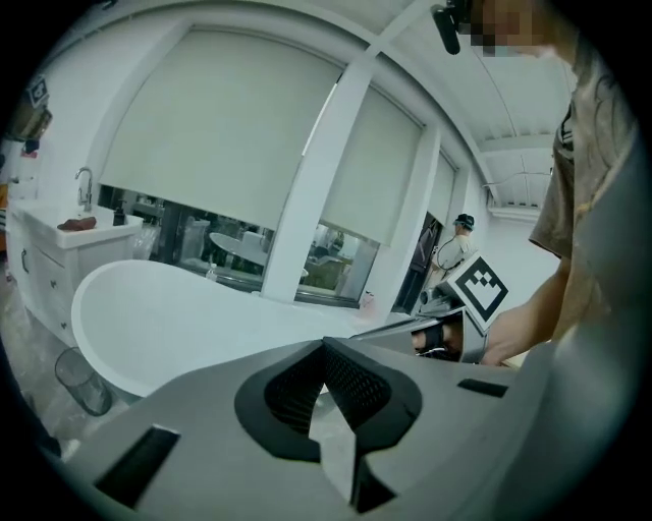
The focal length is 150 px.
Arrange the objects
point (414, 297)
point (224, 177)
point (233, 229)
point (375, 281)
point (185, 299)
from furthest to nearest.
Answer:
point (414, 297)
point (375, 281)
point (233, 229)
point (224, 177)
point (185, 299)

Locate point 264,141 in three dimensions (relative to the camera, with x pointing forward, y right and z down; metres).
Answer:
(0.805, -0.396, -0.769)

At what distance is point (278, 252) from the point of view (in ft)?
2.94

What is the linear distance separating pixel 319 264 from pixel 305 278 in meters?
0.19

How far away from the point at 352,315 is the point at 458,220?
1.39 meters

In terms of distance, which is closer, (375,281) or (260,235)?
(260,235)

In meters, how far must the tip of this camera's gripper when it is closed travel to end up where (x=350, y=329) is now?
0.94

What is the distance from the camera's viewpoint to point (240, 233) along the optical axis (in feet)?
3.95

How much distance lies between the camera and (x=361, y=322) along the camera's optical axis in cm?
130.8

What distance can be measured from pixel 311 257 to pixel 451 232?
177.5cm

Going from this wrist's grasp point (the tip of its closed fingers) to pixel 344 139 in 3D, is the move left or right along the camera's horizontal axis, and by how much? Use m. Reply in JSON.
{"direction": "right", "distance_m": 0.118}

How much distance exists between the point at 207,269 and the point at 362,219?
1.39m

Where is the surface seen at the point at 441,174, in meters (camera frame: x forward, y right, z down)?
(1.477, 1.418, -1.065)

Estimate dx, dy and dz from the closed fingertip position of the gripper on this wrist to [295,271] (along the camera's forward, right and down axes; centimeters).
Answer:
(84.9, -19.8, 1.1)

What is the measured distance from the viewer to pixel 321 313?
3.348ft

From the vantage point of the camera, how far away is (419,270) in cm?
176.7

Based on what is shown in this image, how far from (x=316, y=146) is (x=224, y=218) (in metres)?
0.91

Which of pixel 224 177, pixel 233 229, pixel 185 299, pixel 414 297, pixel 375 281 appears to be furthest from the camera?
pixel 414 297

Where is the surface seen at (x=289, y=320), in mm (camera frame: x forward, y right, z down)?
(916, -227, 371)

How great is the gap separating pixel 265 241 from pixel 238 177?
0.59 meters

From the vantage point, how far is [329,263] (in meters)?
1.47

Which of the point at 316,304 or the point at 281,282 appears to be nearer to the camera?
the point at 281,282

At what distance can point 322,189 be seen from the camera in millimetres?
901

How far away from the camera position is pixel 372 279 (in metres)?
1.50

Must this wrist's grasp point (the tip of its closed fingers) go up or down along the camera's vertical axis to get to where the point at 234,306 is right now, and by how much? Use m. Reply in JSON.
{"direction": "down", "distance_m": 0.206}

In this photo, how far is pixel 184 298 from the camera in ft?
2.02
